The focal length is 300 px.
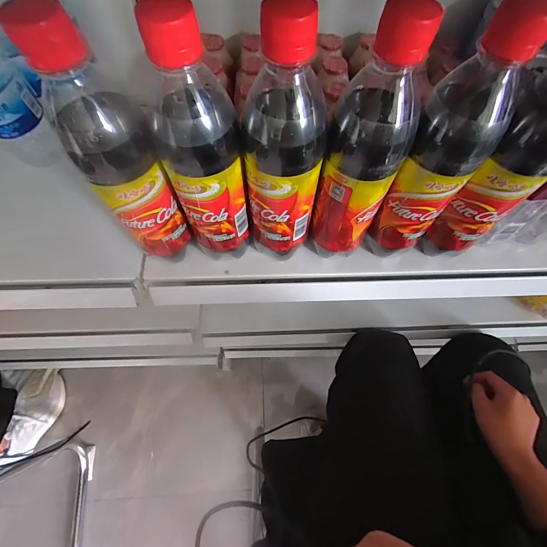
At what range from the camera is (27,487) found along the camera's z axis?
0.894 metres

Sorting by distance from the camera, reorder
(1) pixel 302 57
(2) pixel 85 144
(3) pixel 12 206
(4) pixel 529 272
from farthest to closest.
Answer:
1. (3) pixel 12 206
2. (4) pixel 529 272
3. (2) pixel 85 144
4. (1) pixel 302 57

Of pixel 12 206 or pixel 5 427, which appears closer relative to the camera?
pixel 12 206

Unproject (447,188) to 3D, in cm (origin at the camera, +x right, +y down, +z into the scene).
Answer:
(13.9, -6.7, 23.3)

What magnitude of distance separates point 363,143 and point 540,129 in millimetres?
126

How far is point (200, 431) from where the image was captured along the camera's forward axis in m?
0.933

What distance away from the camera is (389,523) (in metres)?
0.433

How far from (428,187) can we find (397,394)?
370mm

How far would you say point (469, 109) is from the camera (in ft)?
0.638

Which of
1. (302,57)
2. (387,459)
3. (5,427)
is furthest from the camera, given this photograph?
(5,427)

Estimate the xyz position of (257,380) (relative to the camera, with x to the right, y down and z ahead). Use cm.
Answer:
(-5.3, 34.9, 97.2)

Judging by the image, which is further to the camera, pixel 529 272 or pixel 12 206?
pixel 12 206

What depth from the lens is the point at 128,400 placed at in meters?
0.962

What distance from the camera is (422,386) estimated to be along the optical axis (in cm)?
50.3

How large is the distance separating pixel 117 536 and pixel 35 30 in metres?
1.150

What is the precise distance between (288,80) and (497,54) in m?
0.121

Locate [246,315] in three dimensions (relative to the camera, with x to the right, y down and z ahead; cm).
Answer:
(-7.5, 11.7, 83.6)

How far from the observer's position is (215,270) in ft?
1.203

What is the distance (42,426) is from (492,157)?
1.217 m

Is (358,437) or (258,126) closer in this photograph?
(258,126)

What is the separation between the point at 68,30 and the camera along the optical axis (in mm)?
155

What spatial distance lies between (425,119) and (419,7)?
0.072 metres

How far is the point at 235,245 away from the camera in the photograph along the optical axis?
0.314m
